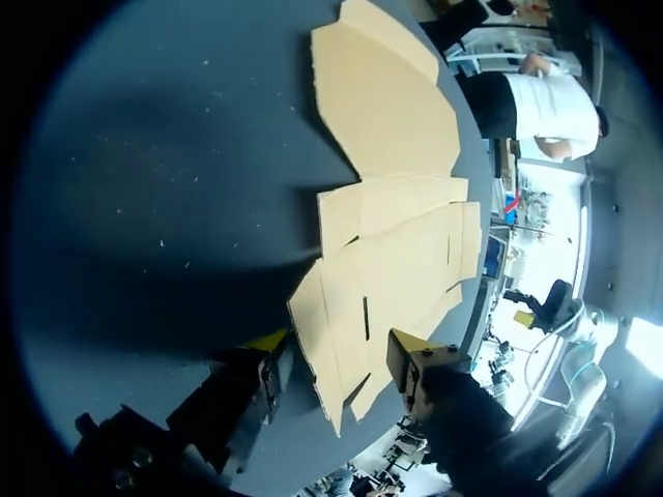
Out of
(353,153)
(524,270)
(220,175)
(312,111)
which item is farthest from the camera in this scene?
(524,270)

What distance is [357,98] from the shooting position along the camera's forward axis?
0.12 metres

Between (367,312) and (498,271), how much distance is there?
427.1 centimetres

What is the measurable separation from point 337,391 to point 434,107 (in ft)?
1.07

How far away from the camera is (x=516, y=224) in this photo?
339.5cm

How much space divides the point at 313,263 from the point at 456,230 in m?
0.27

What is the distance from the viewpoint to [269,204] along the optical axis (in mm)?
100

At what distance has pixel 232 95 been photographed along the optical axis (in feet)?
0.24

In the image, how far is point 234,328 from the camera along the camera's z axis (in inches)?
3.78

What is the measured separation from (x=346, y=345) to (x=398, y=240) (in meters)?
0.10

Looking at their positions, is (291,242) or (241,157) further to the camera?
(291,242)

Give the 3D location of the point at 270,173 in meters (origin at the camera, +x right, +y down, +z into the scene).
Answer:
(-0.034, -0.040, 0.097)

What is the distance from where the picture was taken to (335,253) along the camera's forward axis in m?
0.13

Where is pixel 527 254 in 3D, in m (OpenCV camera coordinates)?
(3.789, -0.037, 3.227)

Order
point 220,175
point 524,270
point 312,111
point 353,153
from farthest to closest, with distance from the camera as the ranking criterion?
point 524,270 > point 353,153 > point 312,111 > point 220,175

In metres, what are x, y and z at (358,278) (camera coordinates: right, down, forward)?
(0.013, 0.016, 0.157)

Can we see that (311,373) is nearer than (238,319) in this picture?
No

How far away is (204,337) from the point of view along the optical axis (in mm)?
85

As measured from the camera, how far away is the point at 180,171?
6.7 cm

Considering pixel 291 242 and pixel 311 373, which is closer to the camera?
pixel 291 242

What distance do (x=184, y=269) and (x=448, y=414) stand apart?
0.11 meters

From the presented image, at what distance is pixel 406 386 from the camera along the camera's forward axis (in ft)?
0.26

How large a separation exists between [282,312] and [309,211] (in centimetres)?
5.7
